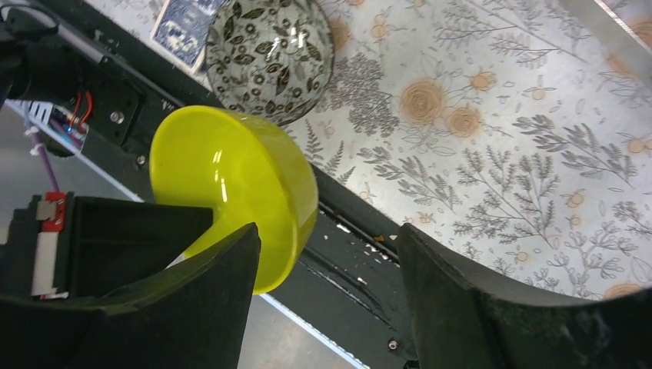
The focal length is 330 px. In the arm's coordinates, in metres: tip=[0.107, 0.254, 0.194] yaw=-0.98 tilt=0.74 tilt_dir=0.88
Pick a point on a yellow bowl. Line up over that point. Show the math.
Yellow bowl: pixel (229, 165)
Spot straight below the gripper: (377, 175)
Error right in the image ≈ -0.084 m
Error up in the image ≈ 0.022 m
Image right, in the arm's axes = (cos(yaw), sin(yaw)) = (cos(-0.98), sin(-0.98)) = (0.557, -0.830)
Image up, in the arm's axes = (-sin(yaw), cos(yaw)) = (0.830, 0.557)
Move = error right · image right + error up · image up = -0.084 · (0.557, -0.830) + 0.022 · (0.830, 0.557) = (-0.029, 0.082) m
Goal = tip + move = (0.107, 0.254) + (-0.029, 0.082) = (0.078, 0.336) m
Length of the move = √((-0.029)² + 0.082²) = 0.087 m
Lined up to begin with (within 0.02 m)? 0.087 ≥ 0.02, so no
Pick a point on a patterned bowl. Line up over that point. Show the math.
Patterned bowl: pixel (270, 54)
Spot straight below the gripper: (377, 175)
Error right in the image ≈ -0.104 m
Error up in the image ≈ 0.118 m
Image right, in the arm's axes = (cos(yaw), sin(yaw)) = (cos(-0.98), sin(-0.98)) = (0.557, -0.830)
Image up, in the arm's axes = (-sin(yaw), cos(yaw)) = (0.830, 0.557)
Move = error right · image right + error up · image up = -0.104 · (0.557, -0.830) + 0.118 · (0.830, 0.557) = (0.040, 0.152) m
Goal = tip + move = (0.107, 0.254) + (0.040, 0.152) = (0.147, 0.406) m
Length of the move = √(0.040² + 0.152²) = 0.157 m
Lined up to begin with (within 0.02 m)? 0.157 ≥ 0.02, so no
